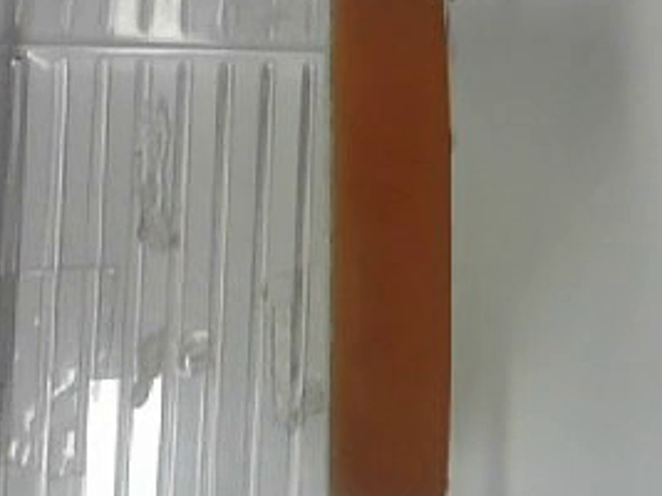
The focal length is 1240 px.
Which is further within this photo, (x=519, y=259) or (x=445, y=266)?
(x=519, y=259)

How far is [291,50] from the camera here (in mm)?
336

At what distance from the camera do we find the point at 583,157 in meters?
0.33

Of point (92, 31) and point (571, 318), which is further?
point (92, 31)

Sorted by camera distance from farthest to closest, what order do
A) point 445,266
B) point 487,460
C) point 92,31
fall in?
point 92,31, point 487,460, point 445,266

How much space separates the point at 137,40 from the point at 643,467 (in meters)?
0.18

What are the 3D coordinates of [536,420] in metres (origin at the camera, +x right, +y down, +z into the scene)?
(0.054, 0.045, 0.320)

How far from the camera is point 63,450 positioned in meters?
0.33

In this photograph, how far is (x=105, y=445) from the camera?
0.33 m

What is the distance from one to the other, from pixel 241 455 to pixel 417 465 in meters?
0.14

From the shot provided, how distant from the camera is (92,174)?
34.0 cm

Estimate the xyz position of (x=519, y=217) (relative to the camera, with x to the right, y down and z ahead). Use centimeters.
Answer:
(5.0, -0.8, 32.5)

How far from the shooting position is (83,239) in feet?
1.11

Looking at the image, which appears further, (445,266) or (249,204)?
(249,204)

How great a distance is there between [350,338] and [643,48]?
0.558 feet

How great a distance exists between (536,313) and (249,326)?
0.08m

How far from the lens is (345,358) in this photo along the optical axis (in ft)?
0.63

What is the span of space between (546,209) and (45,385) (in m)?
0.14

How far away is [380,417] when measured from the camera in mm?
191

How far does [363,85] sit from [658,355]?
15.7 cm

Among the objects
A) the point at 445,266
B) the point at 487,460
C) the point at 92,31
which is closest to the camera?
the point at 445,266

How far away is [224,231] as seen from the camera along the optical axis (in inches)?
13.17

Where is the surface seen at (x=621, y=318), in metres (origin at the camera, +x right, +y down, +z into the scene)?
(0.076, 0.019, 0.320)
